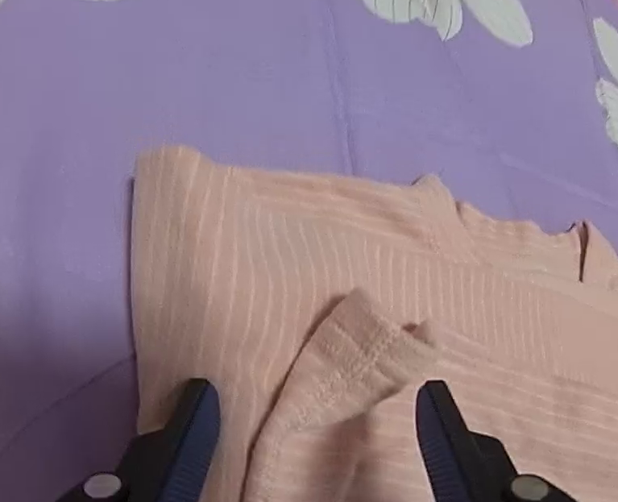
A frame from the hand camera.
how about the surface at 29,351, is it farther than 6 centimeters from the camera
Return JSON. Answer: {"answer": true}
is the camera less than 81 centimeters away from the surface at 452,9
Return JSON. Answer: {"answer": true}
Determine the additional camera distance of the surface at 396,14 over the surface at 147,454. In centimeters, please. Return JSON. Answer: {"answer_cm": 22.1}
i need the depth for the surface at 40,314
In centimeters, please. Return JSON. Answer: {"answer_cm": 13.4}
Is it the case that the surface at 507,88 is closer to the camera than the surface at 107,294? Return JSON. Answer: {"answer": false}
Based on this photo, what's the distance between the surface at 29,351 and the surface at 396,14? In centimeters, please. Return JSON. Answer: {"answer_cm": 29.7}
